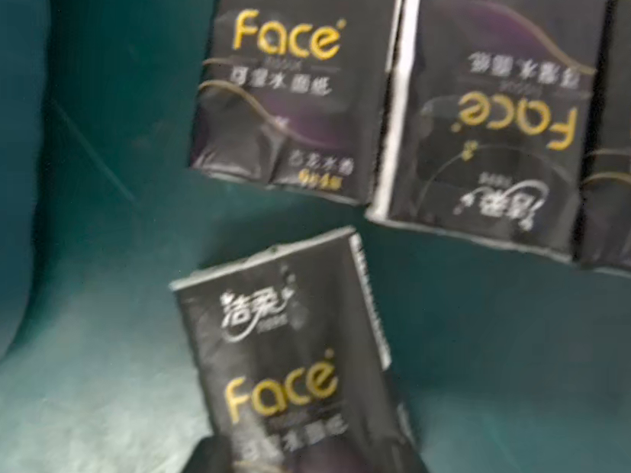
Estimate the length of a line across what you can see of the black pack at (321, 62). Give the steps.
Real span ≈ 4.5 cm
Edge pixels: (208, 46), (387, 72)
Span in pixels = √((387 − 208)² + (72 − 46)²) = 181 px
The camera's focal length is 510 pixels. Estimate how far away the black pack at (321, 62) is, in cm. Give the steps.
Distance from the camera = focal length × real span / span in pixels = 510 × 4.5 / 181 = 12.7 cm
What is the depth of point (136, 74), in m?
0.149
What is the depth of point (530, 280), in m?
0.142
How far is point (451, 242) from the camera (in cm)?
14.4
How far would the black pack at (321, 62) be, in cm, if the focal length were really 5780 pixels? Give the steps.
Distance from the camera = focal length × real span / span in pixels = 5780 × 4.5 / 181 = 143.7 cm
